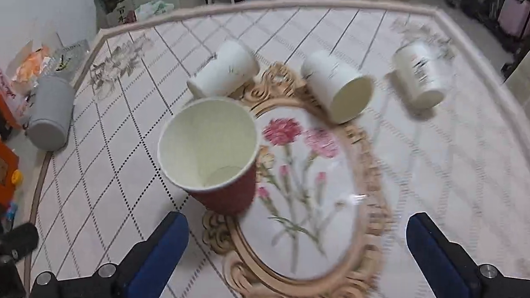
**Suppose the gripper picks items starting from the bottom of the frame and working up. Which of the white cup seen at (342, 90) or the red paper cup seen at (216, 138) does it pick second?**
the white cup

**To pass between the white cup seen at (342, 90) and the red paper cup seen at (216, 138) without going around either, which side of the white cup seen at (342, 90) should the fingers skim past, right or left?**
left

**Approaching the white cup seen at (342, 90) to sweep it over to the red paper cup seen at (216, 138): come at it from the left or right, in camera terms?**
right

